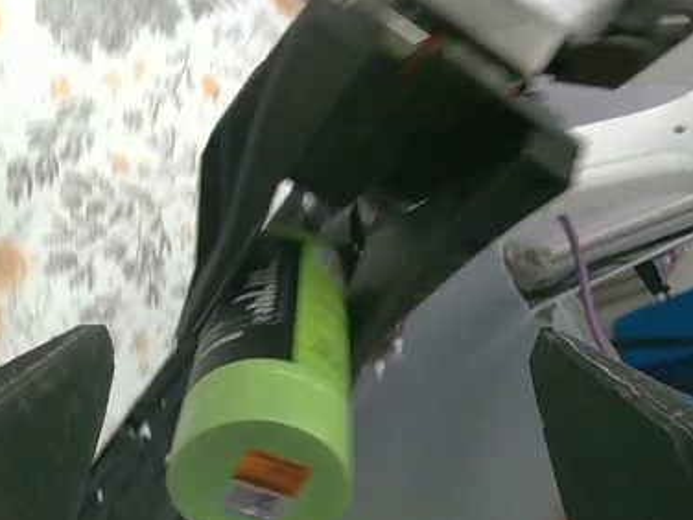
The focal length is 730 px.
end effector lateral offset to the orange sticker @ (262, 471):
16 millimetres left
